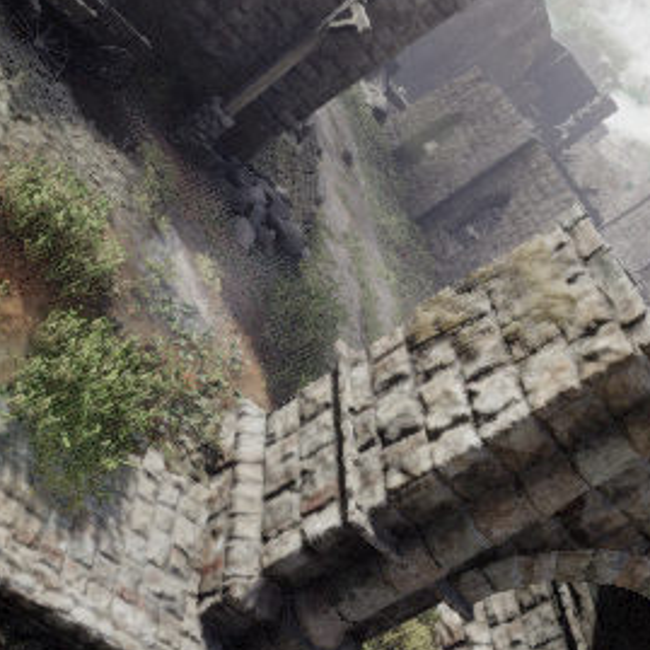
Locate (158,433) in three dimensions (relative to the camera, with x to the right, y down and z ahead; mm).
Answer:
(-2174, 1339, 10555)

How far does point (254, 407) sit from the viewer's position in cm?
1169

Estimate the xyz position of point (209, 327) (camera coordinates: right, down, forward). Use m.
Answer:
(-1.83, -0.04, 12.50)

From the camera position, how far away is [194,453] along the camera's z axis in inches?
433

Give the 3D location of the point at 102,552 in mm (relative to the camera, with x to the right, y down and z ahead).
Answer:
(-2379, 2353, 8875)

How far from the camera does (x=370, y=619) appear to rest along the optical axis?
10.2 meters

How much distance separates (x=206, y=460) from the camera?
11148mm

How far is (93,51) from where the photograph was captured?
1294 centimetres

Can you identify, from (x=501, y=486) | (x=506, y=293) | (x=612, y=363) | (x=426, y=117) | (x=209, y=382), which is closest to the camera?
(x=612, y=363)

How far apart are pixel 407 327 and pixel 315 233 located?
987cm

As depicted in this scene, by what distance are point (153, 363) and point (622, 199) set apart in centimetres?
4749

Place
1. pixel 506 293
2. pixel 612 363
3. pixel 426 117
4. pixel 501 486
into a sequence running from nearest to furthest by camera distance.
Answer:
1. pixel 612 363
2. pixel 501 486
3. pixel 506 293
4. pixel 426 117

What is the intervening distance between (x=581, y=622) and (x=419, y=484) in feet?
18.7

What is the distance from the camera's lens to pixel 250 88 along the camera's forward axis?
14.9 metres

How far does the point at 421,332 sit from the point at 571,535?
291cm

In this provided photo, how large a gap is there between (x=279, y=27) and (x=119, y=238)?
7532mm

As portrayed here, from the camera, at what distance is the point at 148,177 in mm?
13321

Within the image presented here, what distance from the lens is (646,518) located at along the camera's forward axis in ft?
30.4

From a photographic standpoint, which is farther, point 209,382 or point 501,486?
point 209,382

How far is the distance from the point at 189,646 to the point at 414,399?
12.0ft

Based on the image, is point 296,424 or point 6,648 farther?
point 296,424

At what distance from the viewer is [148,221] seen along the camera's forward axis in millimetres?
12716

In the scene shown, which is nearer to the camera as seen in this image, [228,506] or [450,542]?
[450,542]
